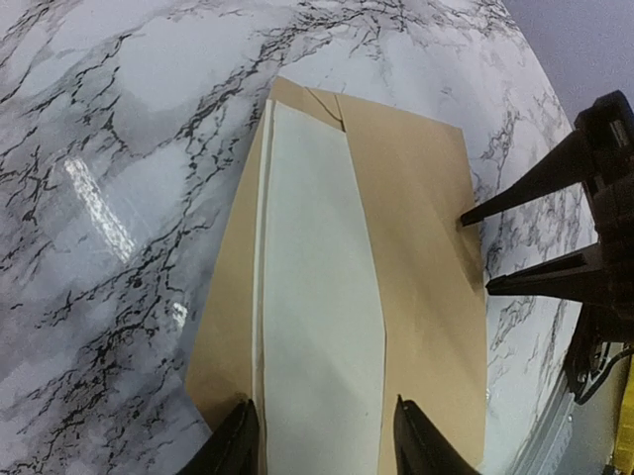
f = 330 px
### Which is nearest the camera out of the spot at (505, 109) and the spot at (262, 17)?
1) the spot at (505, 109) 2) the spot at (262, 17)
2

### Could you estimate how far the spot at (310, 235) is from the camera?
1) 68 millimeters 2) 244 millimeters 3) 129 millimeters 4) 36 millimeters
3

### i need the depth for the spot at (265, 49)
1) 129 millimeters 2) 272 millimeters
1

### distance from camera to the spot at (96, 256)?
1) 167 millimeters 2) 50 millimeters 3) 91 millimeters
3

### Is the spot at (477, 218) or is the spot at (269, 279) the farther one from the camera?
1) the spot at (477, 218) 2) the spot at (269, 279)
1

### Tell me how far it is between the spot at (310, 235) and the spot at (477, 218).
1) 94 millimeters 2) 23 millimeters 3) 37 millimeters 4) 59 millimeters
1

